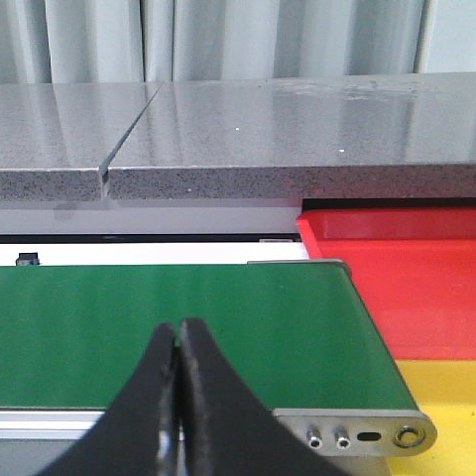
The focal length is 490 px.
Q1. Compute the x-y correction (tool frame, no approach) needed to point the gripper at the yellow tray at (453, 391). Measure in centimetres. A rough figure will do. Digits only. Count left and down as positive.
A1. (-18, 15)

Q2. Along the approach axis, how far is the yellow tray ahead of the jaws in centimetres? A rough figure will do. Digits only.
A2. 18

